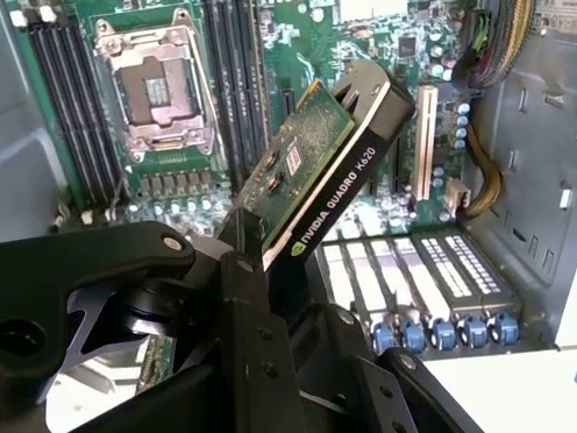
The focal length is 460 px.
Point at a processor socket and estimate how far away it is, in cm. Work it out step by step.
Position in the image: (161, 82)
Opposite edges: (117, 95), (205, 75)
Apparent size = sqrt((205 - 117)^2 + (95 - 75)^2) = 90 px
Actual size ≈ 6.7 cm
Depth = focal length * actual size / apparent size = 460 * 6.7 / 90 = 34.2 cm
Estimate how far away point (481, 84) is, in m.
0.266
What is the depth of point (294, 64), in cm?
33.0
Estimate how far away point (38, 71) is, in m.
0.331
